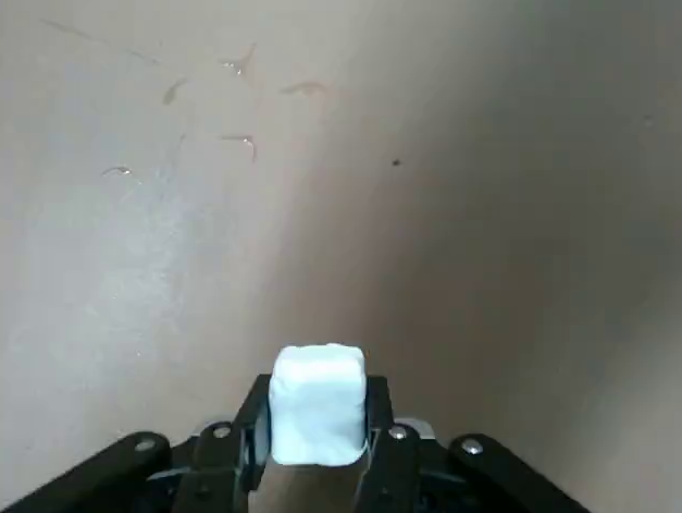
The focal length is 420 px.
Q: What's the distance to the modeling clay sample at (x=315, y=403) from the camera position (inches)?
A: 5.4
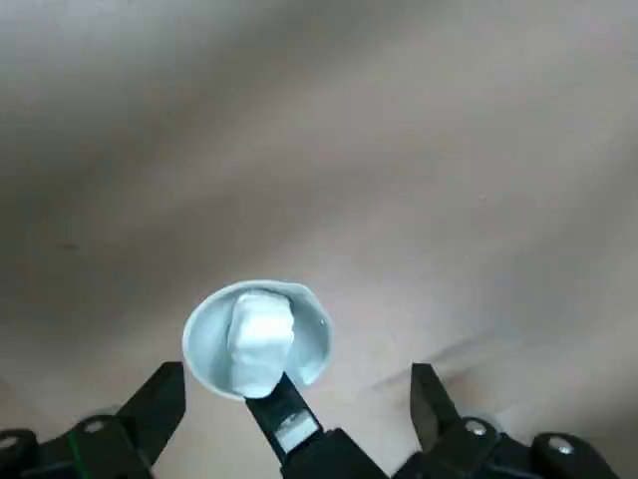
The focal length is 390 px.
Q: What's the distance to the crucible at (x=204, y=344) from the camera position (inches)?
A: 8.0
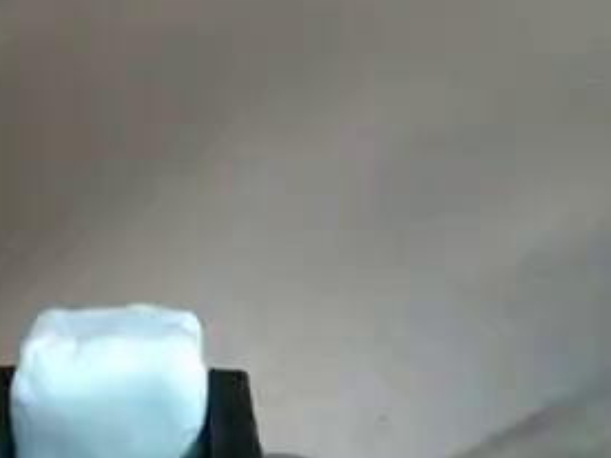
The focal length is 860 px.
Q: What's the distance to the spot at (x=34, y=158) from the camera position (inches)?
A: 14.7
